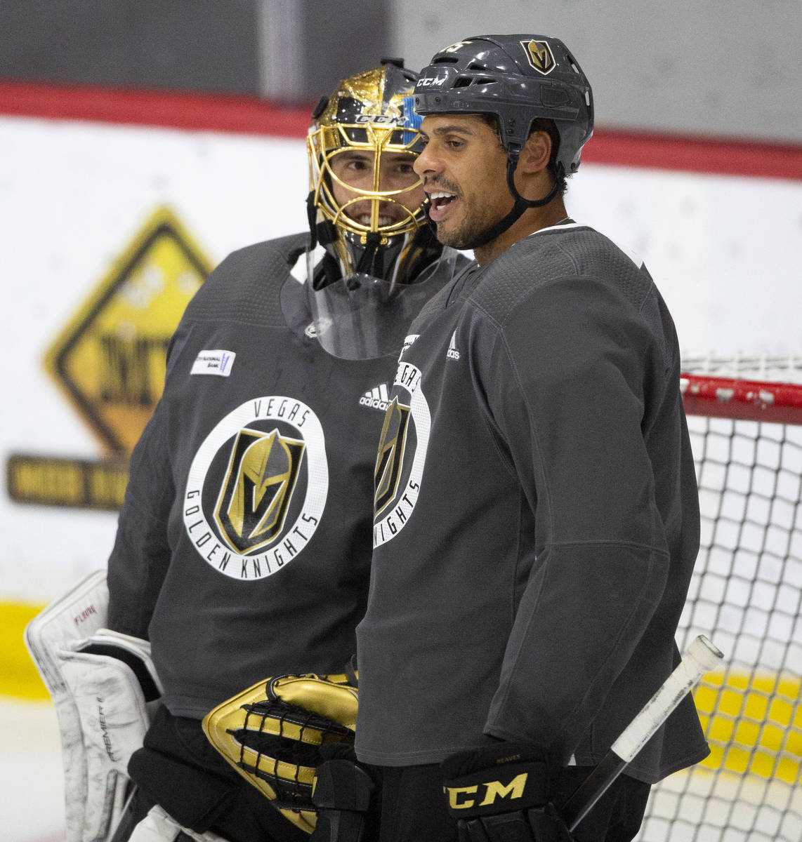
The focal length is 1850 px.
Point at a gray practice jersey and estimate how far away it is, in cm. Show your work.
Pixel: (530, 516)
Endpoints: (509, 739), (568, 226)
Apparent size = sqrt((568 - 509)**2 + (739 - 226)**2) = 516 px
Physical size ~ 71.3 cm
Distance from the camera = focal length * physical size / apparent size = 1850 * 71.3 / 516 = 255.6 cm
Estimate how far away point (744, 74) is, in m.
4.82
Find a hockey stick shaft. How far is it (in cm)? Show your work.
Pixel: (642, 729)
Endpoints: (566, 824), (711, 643)
Apparent size = sqrt((711 - 566)**2 + (824 - 643)**2) = 232 px
Physical size ~ 30.5 cm
Distance from the camera = focal length * physical size / apparent size = 1850 * 30.5 / 232 = 243.2 cm
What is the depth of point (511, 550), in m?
2.55
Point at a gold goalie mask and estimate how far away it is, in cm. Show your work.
Pixel: (370, 215)
Endpoints: (367, 71), (367, 357)
Apparent size = 357 - 71 = 286 px
Physical size ~ 50.3 cm
Distance from the camera = focal length * physical size / apparent size = 1850 * 50.3 / 286 = 325.4 cm
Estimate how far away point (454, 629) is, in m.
2.57
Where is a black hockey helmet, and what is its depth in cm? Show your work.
Pixel: (512, 98)
Endpoints: (448, 46), (579, 152)
Apparent size = sqrt((579 - 448)**2 + (152 - 46)**2) = 169 px
Physical size ~ 24.8 cm
Distance from the camera = focal length * physical size / apparent size = 1850 * 24.8 / 169 = 271.5 cm
